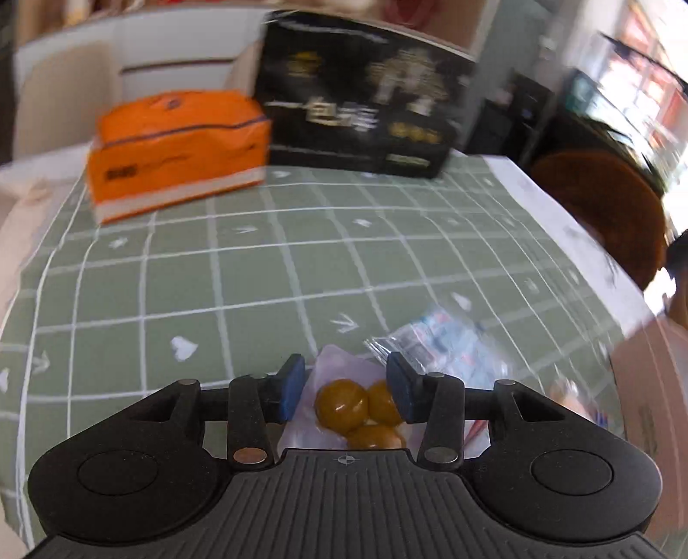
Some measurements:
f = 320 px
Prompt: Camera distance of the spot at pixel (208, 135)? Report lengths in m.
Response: 0.211 m

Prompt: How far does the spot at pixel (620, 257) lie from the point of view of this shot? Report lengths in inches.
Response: 25.3 in

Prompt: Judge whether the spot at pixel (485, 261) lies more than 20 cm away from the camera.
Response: Yes

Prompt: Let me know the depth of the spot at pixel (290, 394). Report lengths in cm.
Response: 9.9 cm

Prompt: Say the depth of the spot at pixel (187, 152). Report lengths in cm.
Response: 20.9 cm

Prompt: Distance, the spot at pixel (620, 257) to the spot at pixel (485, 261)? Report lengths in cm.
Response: 72.1 cm

